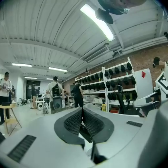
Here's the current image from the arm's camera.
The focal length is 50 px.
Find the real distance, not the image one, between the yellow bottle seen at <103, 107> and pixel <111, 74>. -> roughly 160 centimeters
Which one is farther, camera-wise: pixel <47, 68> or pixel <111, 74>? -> pixel <47, 68>
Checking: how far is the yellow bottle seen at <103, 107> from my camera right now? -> roughly 54 centimeters
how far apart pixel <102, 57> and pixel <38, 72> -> roughly 520 centimeters
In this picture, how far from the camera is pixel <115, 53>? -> roughly 190 centimeters
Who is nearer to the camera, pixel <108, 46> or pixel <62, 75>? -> pixel <108, 46>
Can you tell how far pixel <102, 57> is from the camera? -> roughly 233 centimeters
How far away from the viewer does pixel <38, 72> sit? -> roughly 340 centimeters
